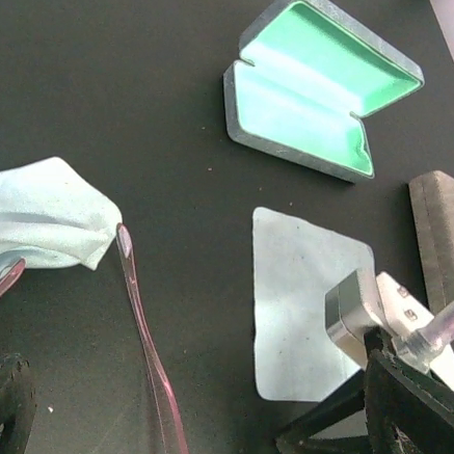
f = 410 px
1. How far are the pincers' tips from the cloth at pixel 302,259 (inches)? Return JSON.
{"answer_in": 9.1}
